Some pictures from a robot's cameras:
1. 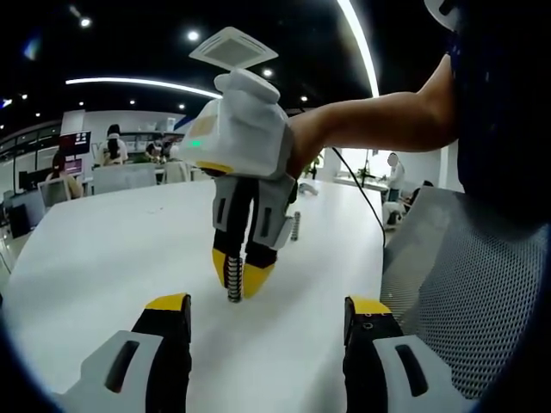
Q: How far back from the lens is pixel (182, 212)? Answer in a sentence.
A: Pixel (182, 212) appears at a camera distance of 49.5 cm.
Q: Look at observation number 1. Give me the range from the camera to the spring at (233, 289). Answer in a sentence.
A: The spring at (233, 289) appears at a camera distance of 17.9 cm.
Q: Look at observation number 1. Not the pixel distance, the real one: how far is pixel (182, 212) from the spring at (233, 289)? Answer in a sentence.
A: The actual distance between pixel (182, 212) and the spring at (233, 289) is close to 39.9 cm.
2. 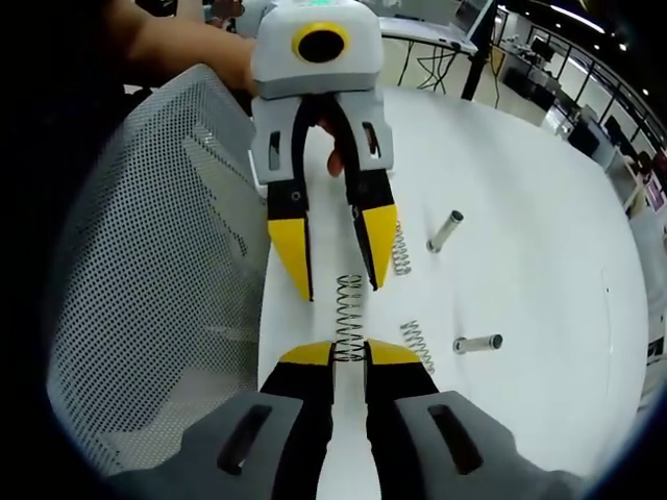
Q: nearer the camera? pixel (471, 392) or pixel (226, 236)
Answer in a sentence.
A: Of pixel (471, 392) and pixel (226, 236), the shallower in depth is pixel (471, 392).
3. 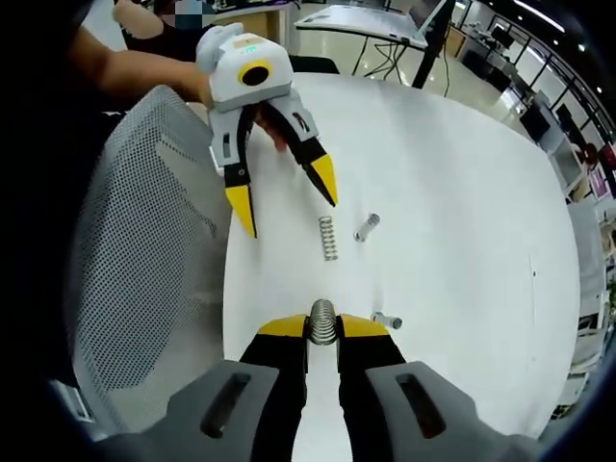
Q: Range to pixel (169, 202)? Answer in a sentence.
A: Pixel (169, 202) lies at roughly 19.3 cm from the camera.
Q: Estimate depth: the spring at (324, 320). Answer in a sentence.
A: From where the picture was taken, the spring at (324, 320) is about 11.4 cm away.
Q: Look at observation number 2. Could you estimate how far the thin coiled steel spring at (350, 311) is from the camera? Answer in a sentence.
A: Along the camera's viewing axis, the thin coiled steel spring at (350, 311) is 18.5 cm out.
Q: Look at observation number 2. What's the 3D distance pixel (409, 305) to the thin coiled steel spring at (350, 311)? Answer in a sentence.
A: The segment joining pixel (409, 305) and the thin coiled steel spring at (350, 311) has a length of 5.2 cm.
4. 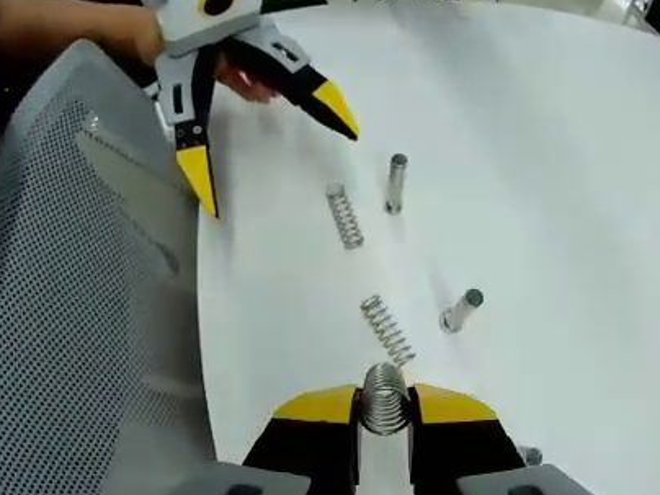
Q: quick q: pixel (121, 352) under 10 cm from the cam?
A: no
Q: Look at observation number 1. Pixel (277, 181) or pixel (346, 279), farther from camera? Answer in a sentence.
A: As for pixel (277, 181) and pixel (346, 279), the farther away is pixel (346, 279).
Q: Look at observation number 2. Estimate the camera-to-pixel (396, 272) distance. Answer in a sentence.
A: The camera sees pixel (396, 272) at a depth of 20.0 cm.
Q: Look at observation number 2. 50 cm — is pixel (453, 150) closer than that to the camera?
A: yes
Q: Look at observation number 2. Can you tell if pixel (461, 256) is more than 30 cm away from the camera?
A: no
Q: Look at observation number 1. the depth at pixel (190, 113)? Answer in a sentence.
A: Along the camera's viewing axis, pixel (190, 113) is 407.0 cm out.
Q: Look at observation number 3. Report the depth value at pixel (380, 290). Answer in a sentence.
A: In camera coordinates, pixel (380, 290) has a depth of 22.3 cm.
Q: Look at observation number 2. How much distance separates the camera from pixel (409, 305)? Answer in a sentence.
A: The range from the camera to pixel (409, 305) is 18.6 cm.
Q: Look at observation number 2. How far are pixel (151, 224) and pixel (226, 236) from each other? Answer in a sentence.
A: The vector from pixel (151, 224) to pixel (226, 236) has a length of 9.3 cm.
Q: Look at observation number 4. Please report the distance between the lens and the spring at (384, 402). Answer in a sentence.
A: The spring at (384, 402) sits 11.4 cm from the camera.
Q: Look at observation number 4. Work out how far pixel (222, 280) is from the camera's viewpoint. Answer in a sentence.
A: The camera sees pixel (222, 280) at a depth of 26.5 cm.
